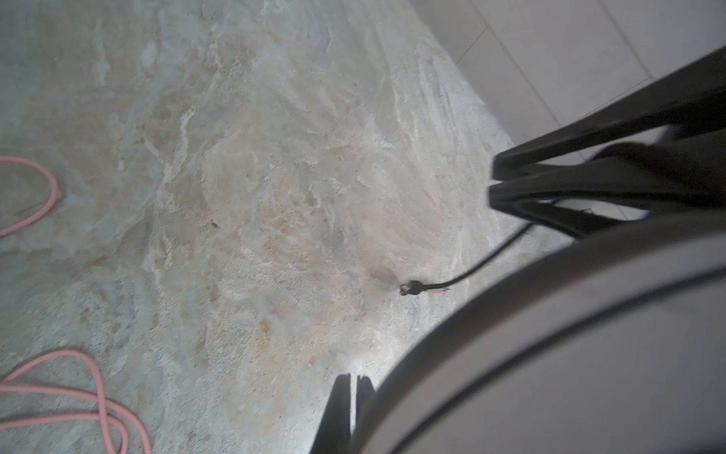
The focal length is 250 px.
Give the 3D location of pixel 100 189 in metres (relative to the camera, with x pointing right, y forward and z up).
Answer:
(-0.239, 0.243, 0.047)

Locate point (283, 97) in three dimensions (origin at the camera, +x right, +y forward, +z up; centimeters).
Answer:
(-9.0, 33.8, 17.8)

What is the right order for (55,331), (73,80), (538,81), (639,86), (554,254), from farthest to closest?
(538,81) > (639,86) > (73,80) > (55,331) > (554,254)

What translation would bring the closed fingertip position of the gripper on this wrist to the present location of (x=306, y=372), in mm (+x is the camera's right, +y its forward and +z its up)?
(-47, 182, -83)

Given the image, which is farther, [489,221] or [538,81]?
[538,81]

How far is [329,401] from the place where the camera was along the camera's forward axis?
3.13 inches

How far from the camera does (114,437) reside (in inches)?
8.26

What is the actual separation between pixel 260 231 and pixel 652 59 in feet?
2.033

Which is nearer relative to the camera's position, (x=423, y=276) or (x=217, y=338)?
(x=217, y=338)

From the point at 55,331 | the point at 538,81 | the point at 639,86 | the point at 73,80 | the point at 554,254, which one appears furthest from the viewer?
the point at 538,81

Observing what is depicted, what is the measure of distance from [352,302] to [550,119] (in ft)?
1.748

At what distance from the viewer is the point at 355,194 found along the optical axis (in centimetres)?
34.6

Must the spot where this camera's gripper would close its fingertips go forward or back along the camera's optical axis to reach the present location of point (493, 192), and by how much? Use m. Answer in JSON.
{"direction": "forward", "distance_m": 0.032}

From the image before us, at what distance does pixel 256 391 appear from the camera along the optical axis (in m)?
0.255

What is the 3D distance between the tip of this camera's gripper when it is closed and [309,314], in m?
0.203

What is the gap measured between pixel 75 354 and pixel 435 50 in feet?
2.072

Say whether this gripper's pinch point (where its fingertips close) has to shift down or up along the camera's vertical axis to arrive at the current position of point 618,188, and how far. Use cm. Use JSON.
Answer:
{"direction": "up", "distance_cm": 6.8}

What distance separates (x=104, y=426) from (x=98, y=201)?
18.3 cm

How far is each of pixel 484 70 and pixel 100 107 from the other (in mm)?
632

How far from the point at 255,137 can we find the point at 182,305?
193mm

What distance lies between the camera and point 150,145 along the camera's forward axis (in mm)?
267

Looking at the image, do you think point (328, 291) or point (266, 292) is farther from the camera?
point (328, 291)

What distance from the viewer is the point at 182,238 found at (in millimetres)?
260

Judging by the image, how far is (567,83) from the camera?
1.510 feet

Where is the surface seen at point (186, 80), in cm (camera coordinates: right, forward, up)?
(-19.1, 29.5, 17.5)

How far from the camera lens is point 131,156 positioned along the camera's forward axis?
0.846ft

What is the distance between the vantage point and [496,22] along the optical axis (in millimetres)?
474
